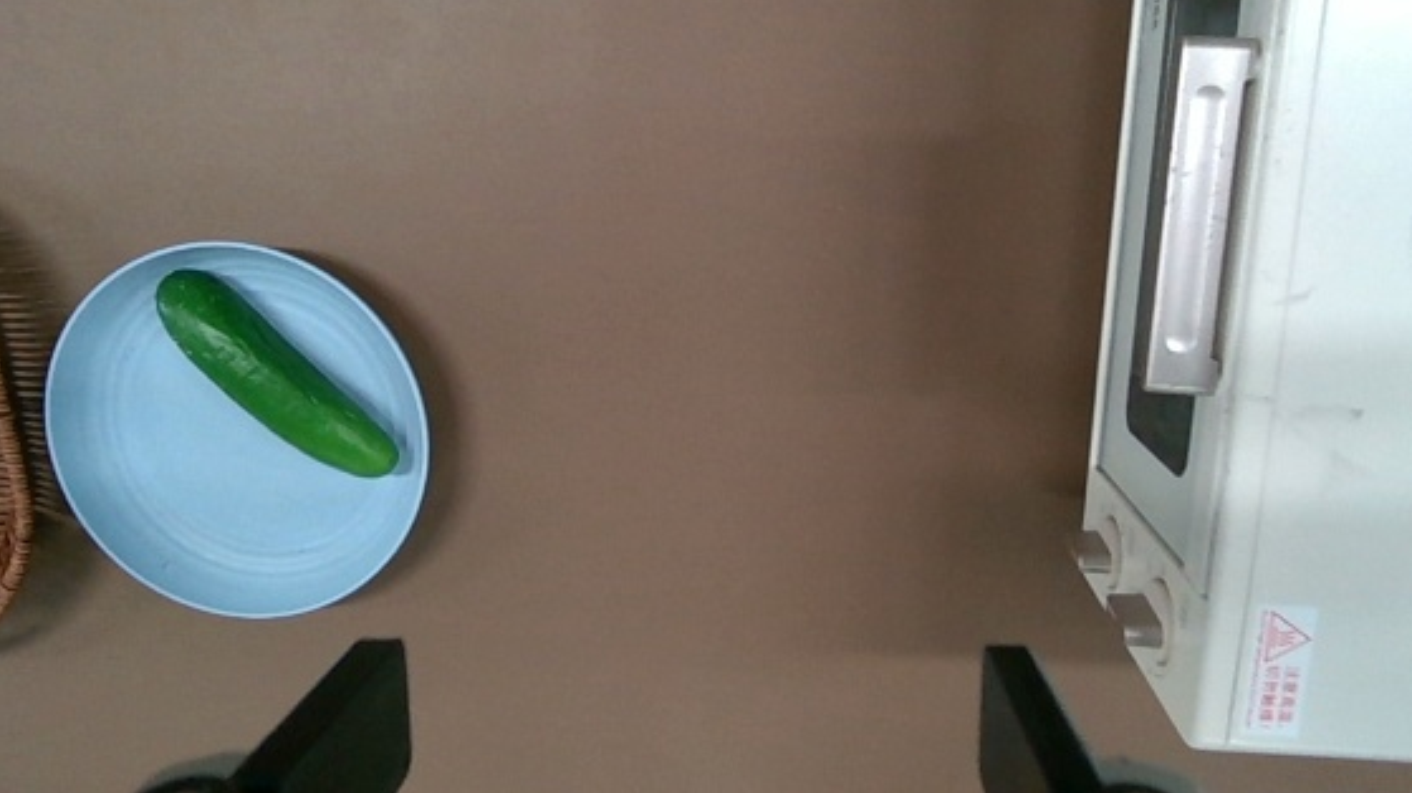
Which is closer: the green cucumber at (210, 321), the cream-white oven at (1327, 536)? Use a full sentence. Between the green cucumber at (210, 321) and the cream-white oven at (1327, 536), the lens is nearest to the cream-white oven.
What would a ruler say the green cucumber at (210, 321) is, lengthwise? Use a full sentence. The longest measurement of the green cucumber at (210, 321) is around 0.160 m.
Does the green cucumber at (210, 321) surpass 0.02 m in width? yes
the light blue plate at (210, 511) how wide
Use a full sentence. To fit around the light blue plate at (210, 511), the fingers should spread 0.227 m.
